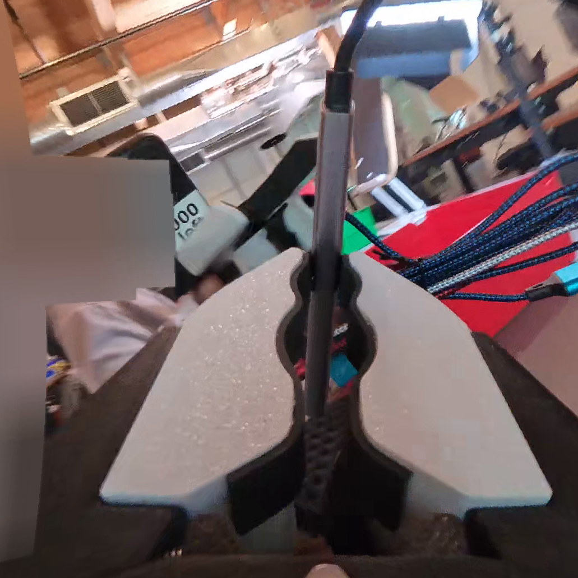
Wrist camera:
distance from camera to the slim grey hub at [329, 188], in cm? Approximately 12.0 centimeters.
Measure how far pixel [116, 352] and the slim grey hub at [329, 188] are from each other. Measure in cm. Approximately 31.1 centimeters.
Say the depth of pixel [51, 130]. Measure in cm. Approximately 451.1 centimeters.
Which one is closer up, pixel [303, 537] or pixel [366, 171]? Pixel [303, 537].
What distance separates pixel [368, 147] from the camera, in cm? Approximately 135.2 centimeters.
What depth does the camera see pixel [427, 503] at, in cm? Approximately 6.5 centimeters.
